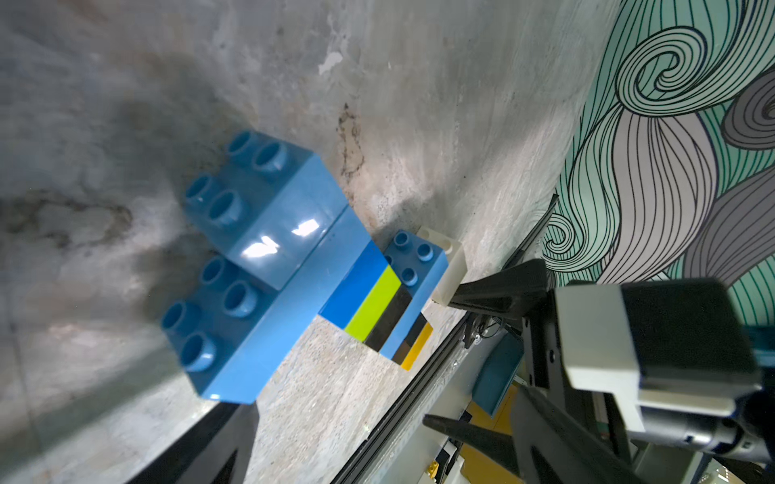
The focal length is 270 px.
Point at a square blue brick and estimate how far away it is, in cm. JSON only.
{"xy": [235, 328], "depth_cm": 7.5}
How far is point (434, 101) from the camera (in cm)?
14.8
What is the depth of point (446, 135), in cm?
16.9
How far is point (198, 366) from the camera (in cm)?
7.1
